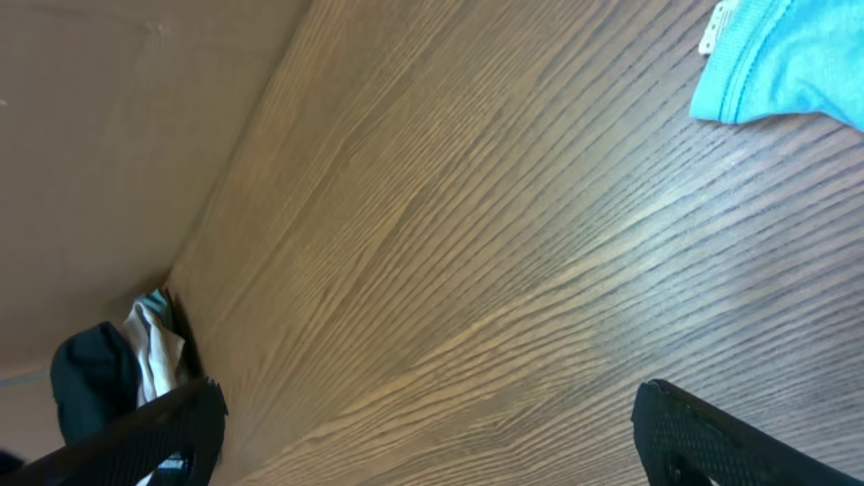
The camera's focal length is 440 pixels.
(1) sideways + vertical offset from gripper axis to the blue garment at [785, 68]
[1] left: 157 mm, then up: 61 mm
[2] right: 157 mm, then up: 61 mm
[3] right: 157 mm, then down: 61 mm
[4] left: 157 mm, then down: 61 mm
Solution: [2] right: 157 mm, then up: 61 mm
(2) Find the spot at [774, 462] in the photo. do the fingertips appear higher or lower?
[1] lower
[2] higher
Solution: [2] higher
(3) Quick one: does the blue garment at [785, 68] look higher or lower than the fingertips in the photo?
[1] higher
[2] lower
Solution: [1] higher
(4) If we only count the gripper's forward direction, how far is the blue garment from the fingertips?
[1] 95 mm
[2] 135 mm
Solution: [2] 135 mm
